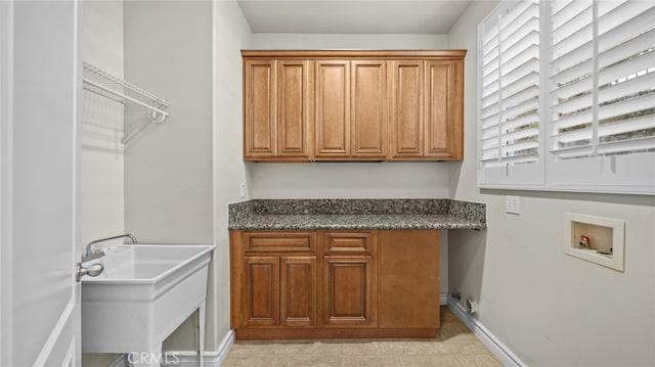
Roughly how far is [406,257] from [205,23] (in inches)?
83.1

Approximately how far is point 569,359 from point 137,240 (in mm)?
2481

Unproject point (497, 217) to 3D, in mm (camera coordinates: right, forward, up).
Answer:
(1155, 2334, -229)

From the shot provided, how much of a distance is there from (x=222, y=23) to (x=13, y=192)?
213 cm

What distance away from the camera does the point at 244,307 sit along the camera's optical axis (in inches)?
101

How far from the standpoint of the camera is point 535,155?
1.91m

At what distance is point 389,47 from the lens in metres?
3.30

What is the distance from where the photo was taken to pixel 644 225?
127 cm

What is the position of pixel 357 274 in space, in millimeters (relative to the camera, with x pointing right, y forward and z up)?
(227, 2586, -684)

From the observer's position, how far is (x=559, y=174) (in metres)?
1.70

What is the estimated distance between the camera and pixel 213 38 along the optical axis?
218cm

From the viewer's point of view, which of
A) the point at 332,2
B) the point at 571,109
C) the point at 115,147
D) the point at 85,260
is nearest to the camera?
the point at 85,260

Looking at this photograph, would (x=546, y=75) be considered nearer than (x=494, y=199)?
Yes

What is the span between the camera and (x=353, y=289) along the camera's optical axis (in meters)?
2.59

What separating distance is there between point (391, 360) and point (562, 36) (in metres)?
2.16

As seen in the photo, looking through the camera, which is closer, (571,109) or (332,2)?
(571,109)

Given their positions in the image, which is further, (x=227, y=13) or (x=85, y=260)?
(x=227, y=13)

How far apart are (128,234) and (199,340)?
31.2 inches

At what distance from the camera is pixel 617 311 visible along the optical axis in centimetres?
139

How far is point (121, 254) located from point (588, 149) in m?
2.47

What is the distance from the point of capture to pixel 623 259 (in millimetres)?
1346

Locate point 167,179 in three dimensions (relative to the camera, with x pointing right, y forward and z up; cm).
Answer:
(-102, 220, 3)

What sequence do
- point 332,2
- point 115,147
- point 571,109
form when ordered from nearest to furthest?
point 571,109 → point 115,147 → point 332,2
